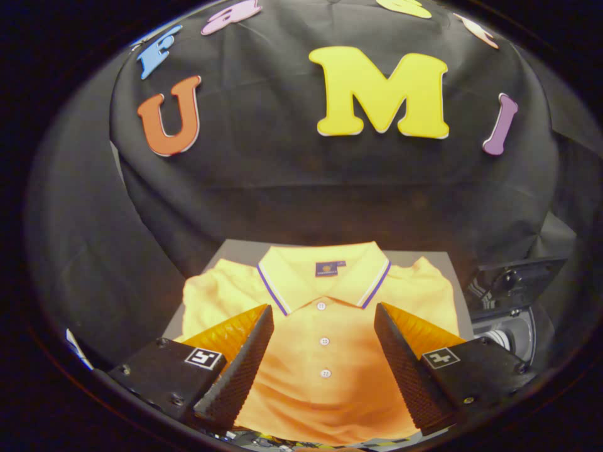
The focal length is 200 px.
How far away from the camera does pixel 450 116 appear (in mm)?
367

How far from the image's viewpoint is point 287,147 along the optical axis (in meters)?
0.513

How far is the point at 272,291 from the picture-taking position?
0.722ft

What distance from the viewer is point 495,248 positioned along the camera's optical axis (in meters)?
0.587

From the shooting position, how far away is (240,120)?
46.7 cm

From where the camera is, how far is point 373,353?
5.37 inches

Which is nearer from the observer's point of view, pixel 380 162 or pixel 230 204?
pixel 380 162

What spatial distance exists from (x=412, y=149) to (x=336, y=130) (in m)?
0.225

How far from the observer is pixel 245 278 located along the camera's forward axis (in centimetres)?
25.7

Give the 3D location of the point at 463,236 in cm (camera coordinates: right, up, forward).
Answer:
(69.6, -5.3, 66.6)

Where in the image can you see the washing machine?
[513,301]

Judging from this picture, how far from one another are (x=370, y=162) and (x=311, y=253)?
380 millimetres

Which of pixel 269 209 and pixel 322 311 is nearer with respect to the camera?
pixel 322 311

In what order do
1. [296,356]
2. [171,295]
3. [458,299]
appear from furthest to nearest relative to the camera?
[171,295]
[458,299]
[296,356]

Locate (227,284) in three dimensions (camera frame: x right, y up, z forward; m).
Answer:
(-0.096, -0.084, 0.237)

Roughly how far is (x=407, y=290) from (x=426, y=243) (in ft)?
2.122

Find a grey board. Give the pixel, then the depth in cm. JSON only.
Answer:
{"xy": [240, 248], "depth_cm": 32.2}

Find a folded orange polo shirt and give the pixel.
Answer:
(321, 376)

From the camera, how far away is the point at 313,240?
740 millimetres

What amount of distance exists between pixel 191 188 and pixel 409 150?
71.4 centimetres
